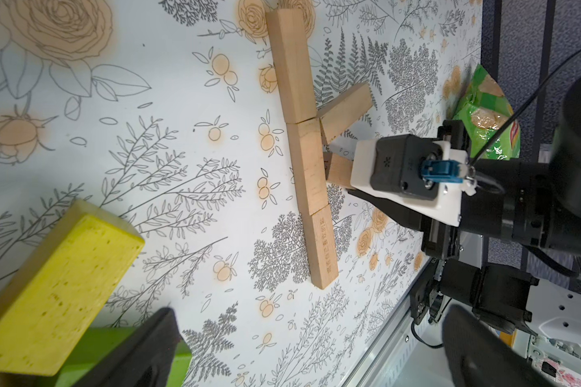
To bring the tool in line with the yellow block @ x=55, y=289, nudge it left.
